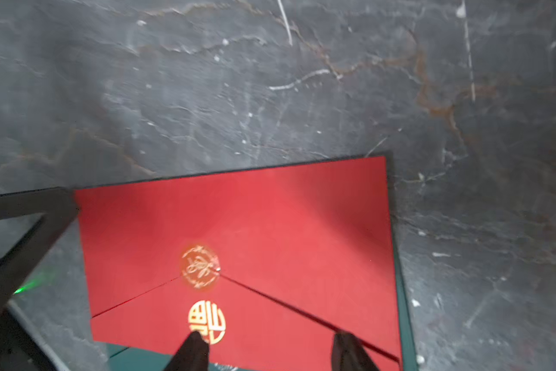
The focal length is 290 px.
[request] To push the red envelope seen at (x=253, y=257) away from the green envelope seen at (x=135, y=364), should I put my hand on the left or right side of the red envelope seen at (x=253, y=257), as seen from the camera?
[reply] left
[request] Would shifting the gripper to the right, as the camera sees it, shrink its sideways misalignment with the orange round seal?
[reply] no
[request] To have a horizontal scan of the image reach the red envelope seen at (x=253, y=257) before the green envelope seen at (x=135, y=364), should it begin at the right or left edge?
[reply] right
